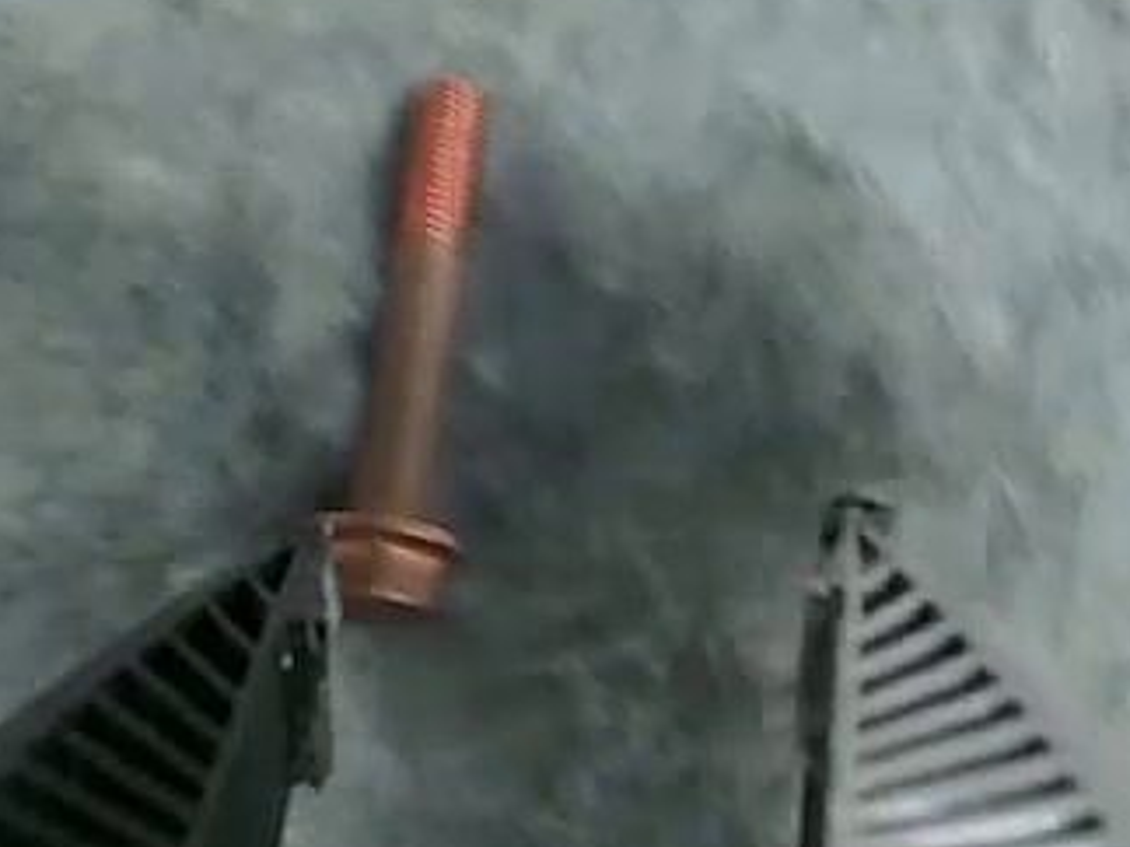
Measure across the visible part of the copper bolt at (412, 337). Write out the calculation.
Physical size: about 7.6 cm
Opposite edges: (393, 610), (431, 82)
Apparent size = sqrt((431 - 393)^2 + (610 - 82)^2) = 529 px
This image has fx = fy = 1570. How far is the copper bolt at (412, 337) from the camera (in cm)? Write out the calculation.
Depth = focal length * physical size / apparent size = 1570 * 7.6 / 529 = 22.6 cm
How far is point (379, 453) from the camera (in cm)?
20.8
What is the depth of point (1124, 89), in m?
0.241
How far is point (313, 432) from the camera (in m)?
0.212
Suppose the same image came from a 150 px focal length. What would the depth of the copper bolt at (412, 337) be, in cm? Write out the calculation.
Depth = focal length * physical size / apparent size = 150 * 7.6 / 529 = 2.2 cm
